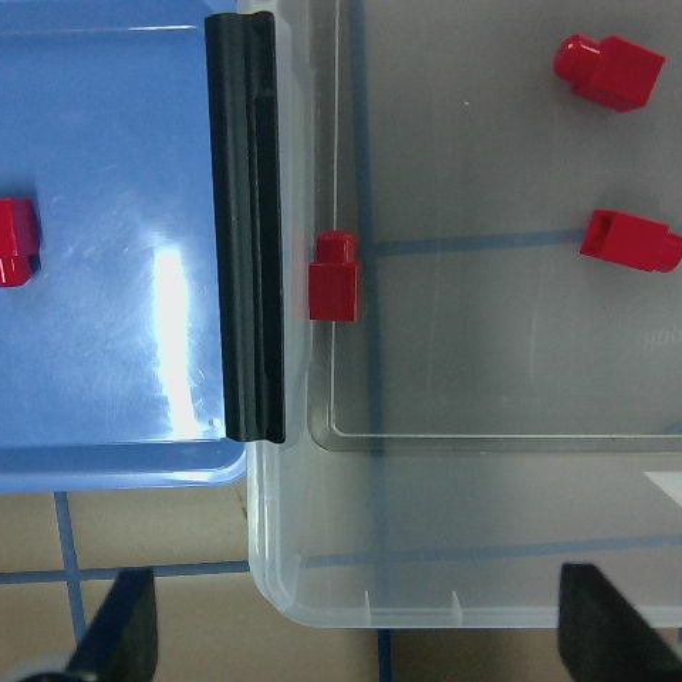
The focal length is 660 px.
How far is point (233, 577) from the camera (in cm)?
51.5
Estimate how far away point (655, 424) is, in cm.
48.2
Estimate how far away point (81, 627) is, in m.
0.525
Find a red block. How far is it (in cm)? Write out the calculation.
Position in the image: (613, 71)
Edge pixels: (558, 49), (653, 89)
Apparent size = √((653 - 558)² + (89 - 49)²) = 103 px
True size ≈ 6.2 cm
Depth = focal length · true size / apparent size = 660 · 6.2 / 103 = 39.7 cm
